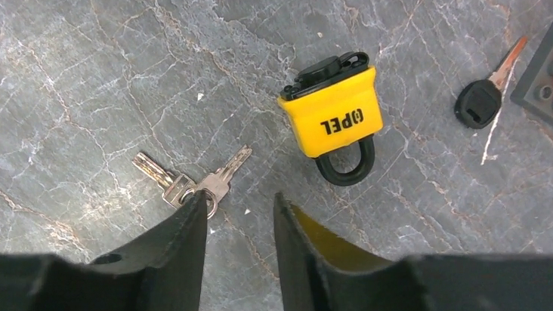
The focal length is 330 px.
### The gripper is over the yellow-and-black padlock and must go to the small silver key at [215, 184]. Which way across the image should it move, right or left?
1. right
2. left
2. left

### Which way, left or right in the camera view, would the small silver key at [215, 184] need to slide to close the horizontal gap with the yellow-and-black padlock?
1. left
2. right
2. right

